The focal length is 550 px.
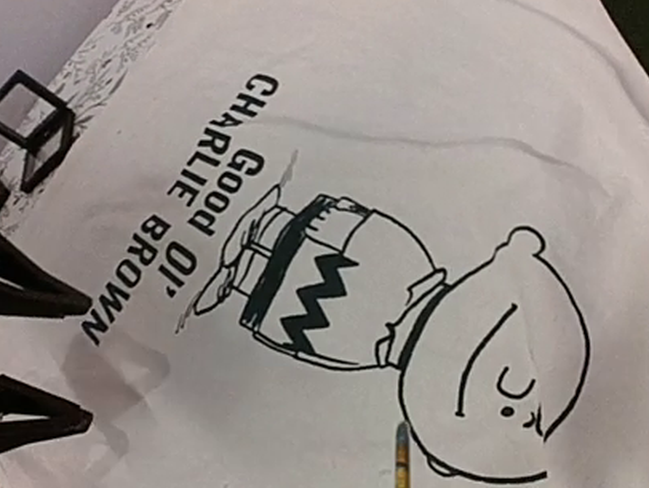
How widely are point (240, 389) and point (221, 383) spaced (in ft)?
0.04

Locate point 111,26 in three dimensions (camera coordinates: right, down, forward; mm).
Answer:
(-263, -263, 597)

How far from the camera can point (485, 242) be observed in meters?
0.22

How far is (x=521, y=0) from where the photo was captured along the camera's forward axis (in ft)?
0.91

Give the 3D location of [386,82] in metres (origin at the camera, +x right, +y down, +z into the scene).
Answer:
(0.033, -0.091, 0.297)

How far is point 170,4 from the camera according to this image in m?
0.53

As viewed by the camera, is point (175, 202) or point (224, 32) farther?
point (224, 32)

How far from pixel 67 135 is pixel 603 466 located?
1.673 feet

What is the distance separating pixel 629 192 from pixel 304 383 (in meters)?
0.16

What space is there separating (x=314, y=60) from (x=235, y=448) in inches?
9.41

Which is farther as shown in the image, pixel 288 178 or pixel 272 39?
pixel 272 39

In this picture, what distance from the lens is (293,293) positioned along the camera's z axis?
0.26 meters

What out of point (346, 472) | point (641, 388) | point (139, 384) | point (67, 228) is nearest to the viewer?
point (641, 388)

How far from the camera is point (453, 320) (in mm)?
211

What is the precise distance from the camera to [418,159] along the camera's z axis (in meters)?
0.26

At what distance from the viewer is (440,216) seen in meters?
0.24

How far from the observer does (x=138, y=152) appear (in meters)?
0.40
